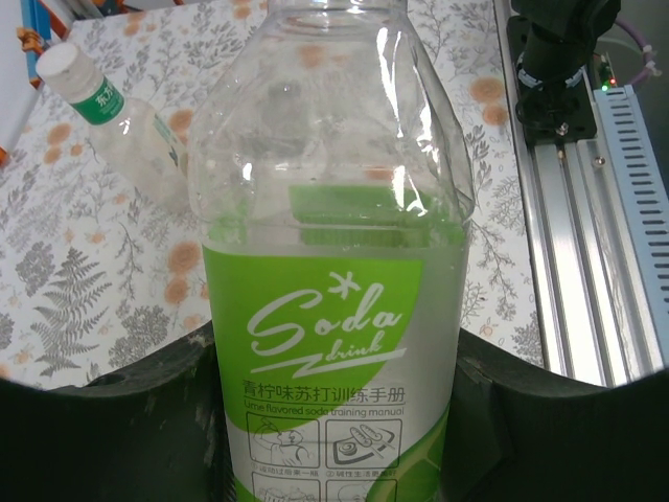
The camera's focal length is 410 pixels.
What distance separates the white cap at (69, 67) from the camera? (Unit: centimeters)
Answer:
From where the picture was taken, the white cap at (69, 67) is about 32.6 cm away.
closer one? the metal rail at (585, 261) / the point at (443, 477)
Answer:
Of the point at (443, 477) and the metal rail at (585, 261), the one nearer the lens is the point at (443, 477).
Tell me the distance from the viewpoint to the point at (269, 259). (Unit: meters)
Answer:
The distance between the lens and the point at (269, 259) is 0.070 m.
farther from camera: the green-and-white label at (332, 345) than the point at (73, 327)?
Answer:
nope
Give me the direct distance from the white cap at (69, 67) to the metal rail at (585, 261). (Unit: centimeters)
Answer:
The distance separating the white cap at (69, 67) and the metal rail at (585, 261) is roughly 48.1 cm.
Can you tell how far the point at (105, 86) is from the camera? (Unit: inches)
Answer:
The point at (105, 86) sits 14.0 in from the camera.
